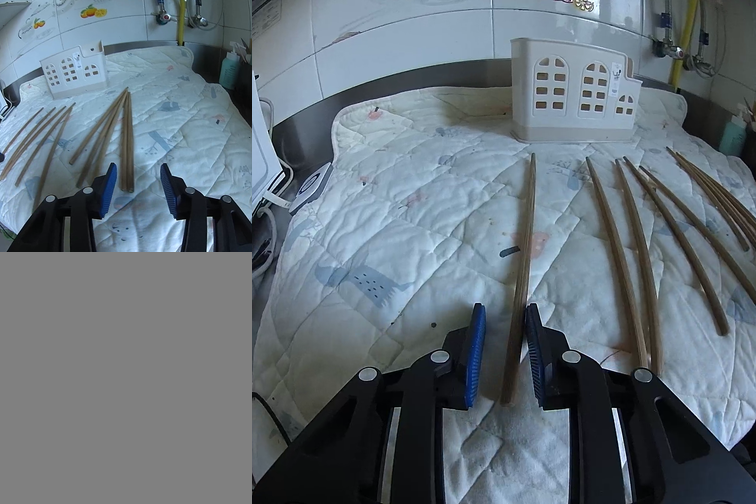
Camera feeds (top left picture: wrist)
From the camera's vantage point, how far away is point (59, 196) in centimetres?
13.2

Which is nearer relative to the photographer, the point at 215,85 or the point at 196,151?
the point at 196,151

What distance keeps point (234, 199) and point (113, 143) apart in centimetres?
18.2

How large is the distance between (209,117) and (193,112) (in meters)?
0.032

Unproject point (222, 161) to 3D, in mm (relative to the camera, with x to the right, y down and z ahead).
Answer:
(127, 45, 131)

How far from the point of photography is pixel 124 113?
24.4cm

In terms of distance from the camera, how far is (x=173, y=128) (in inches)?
7.62

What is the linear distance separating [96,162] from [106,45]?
16.89 inches

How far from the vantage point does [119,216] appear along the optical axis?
0.355 ft

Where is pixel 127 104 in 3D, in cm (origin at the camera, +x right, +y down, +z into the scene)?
(0.4, -4.5, 26.1)

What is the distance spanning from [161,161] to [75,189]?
0.116 metres

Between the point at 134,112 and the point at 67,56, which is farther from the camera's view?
the point at 67,56

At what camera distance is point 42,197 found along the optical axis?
13.0cm

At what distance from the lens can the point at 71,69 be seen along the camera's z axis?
12.14 inches

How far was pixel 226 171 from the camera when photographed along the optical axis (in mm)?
119

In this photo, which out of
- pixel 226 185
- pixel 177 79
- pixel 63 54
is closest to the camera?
pixel 226 185

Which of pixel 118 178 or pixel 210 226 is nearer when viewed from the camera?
pixel 210 226

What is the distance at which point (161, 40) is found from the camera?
0.391m

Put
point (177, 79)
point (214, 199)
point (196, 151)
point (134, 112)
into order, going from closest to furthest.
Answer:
point (214, 199)
point (196, 151)
point (134, 112)
point (177, 79)

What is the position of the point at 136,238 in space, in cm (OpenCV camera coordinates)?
(0.7, 10.5, 8.7)

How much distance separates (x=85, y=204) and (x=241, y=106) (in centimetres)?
37.3

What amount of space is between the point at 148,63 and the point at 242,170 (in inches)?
16.80

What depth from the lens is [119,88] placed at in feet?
1.124
